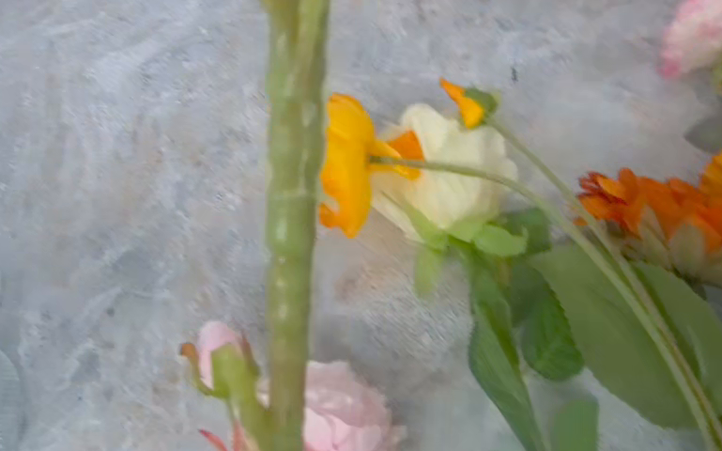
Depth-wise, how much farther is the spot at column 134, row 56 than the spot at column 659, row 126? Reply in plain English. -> Relative to the spot at column 659, row 126, the spot at column 134, row 56 is further back by 6.3 cm.
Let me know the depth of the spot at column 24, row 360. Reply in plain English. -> In this image, the depth of the spot at column 24, row 360 is roughly 34.3 cm.
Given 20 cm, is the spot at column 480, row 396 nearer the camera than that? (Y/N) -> N
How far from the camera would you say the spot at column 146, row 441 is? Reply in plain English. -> In camera coordinates, the spot at column 146, row 441 has a depth of 32.1 cm.
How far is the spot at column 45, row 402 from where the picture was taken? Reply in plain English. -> In camera coordinates, the spot at column 45, row 402 has a depth of 33.4 cm.
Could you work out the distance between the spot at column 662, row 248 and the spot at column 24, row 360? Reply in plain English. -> The spot at column 24, row 360 lies at a distance from the spot at column 662, row 248 of about 32.2 cm.
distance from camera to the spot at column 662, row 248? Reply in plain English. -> From where the picture was taken, the spot at column 662, row 248 is about 26.8 cm away.
